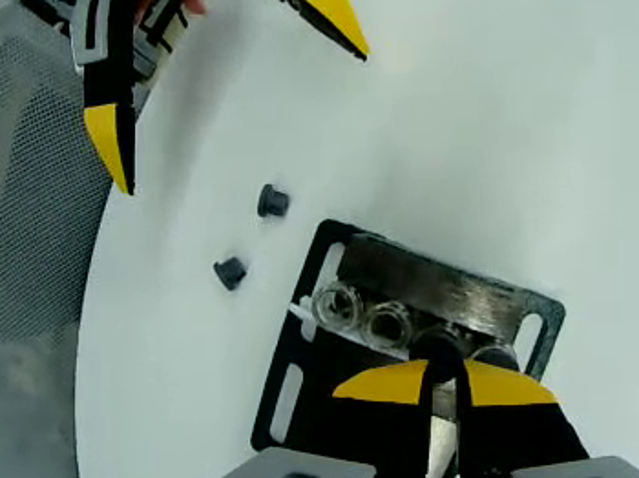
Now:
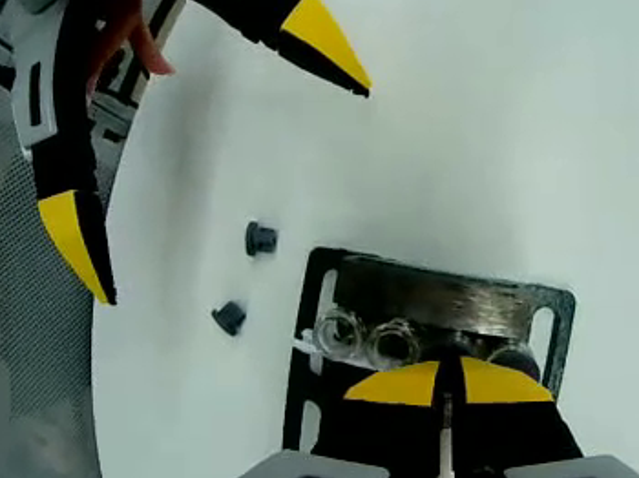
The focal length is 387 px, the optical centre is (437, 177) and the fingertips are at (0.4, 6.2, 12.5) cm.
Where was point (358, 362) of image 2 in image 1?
[351, 335]
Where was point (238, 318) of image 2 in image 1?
[238, 274]
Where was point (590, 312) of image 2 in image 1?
[579, 325]
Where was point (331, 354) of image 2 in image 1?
[325, 324]
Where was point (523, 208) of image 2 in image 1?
[529, 215]
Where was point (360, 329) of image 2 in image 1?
[358, 305]
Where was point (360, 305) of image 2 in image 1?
[361, 282]
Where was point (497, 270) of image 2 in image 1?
[496, 271]
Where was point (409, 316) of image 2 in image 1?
[406, 300]
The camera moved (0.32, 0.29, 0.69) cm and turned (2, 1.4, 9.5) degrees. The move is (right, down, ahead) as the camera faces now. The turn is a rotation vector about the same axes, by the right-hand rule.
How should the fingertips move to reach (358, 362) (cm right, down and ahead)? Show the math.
Same point in image 1: (351, 335)
Lens distortion: too large to triangulate
Depth ≈ 13.7 cm
Right of the camera ≈ -3.1 cm
Down from the camera ≈ 7.2 cm
From the fingertips = (right, down, depth) - fingertips = (-3.1, 7.2, 13.7) - (0.4, 6.2, 12.5) = (-3.5, 1.0, 1.2) cm
Between the fingers? maybe
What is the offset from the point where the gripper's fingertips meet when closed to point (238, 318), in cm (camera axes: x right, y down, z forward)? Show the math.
Same point in image 1: (238, 274)
Lens distortion: too large to triangulate
Depth ≈ 18.2 cm
Right of the camera ≈ -10.9 cm
Down from the camera ≈ 7.7 cm
From the fingertips = (right, down, depth) - fingertips = (-10.9, 7.7, 18.2) - (0.4, 6.2, 12.5) = (-11.3, 1.5, 5.7) cm
Between the fingers? no
